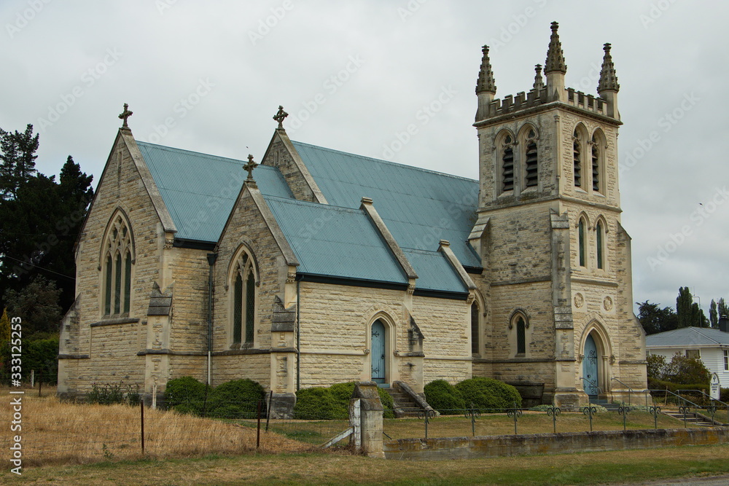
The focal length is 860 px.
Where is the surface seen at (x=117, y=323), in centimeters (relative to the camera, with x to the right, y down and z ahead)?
(-899, 295, 3127)

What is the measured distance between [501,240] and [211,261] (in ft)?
44.1

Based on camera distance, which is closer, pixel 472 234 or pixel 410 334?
pixel 410 334

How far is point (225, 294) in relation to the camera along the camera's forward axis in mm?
30312

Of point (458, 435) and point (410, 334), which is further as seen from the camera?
point (410, 334)

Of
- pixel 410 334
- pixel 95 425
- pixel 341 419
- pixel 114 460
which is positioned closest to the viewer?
pixel 114 460

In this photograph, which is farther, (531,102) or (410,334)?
(531,102)

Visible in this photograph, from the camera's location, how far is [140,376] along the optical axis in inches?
1171

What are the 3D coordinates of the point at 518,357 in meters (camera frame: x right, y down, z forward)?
(6.51, 4.83, 36.22)

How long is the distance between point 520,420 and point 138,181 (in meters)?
16.1

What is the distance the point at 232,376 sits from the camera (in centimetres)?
2945

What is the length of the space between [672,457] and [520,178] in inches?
678

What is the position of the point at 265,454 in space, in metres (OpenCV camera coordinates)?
(-2.14, 4.58, 18.61)

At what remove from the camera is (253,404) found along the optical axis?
27.4 meters

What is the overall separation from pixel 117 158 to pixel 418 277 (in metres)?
12.3

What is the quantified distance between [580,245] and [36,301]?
3111 centimetres

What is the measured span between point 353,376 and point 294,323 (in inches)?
131

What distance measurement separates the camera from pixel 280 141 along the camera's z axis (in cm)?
3697

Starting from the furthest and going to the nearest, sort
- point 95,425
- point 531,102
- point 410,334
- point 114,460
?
point 531,102 > point 410,334 > point 95,425 > point 114,460

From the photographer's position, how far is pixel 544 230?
3609 cm

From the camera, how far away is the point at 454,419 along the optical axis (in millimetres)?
28625

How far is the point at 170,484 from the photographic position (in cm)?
1533

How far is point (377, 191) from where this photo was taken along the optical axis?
124 ft
